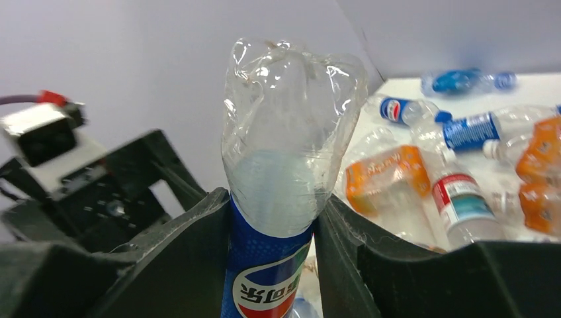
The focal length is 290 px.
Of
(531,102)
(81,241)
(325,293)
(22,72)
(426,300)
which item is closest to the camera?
(426,300)

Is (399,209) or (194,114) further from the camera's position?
(194,114)

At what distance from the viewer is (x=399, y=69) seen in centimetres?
83.1

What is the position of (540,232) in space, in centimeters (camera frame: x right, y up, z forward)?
(32.5, -9.1, 35.1)

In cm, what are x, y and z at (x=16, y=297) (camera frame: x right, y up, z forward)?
(-2.8, -1.5, 3.0)

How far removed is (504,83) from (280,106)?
0.627 metres

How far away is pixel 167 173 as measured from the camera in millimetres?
274

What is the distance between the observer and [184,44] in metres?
0.691

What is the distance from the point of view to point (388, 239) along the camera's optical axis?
8.1cm

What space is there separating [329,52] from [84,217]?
2.521ft

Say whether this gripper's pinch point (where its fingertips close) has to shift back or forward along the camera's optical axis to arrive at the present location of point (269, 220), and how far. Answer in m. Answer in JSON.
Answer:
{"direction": "back", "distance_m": 0.034}

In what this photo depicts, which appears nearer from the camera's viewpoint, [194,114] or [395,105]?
[395,105]

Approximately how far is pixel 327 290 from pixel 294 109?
0.071m

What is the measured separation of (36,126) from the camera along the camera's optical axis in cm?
21.8

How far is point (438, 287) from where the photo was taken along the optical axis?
1.61 inches

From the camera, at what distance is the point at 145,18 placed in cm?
64.8

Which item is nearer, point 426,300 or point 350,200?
point 426,300

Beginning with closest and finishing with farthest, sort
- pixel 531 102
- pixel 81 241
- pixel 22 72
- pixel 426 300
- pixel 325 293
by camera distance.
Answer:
pixel 426 300
pixel 325 293
pixel 81 241
pixel 531 102
pixel 22 72

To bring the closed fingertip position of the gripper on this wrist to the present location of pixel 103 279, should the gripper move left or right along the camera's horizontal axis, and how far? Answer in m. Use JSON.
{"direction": "left", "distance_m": 0.024}

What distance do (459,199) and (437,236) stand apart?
76 millimetres

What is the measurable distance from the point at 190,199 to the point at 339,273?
0.673ft

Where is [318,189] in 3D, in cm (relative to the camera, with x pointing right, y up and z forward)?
(1.7, -1.3, 12.0)

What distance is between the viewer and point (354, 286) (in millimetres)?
72

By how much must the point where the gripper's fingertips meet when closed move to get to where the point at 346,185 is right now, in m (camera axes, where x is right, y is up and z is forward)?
(0.133, -0.033, 0.394)

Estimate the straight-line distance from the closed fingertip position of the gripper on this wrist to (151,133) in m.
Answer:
0.184

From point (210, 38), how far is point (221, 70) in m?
0.081

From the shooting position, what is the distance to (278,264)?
122 mm
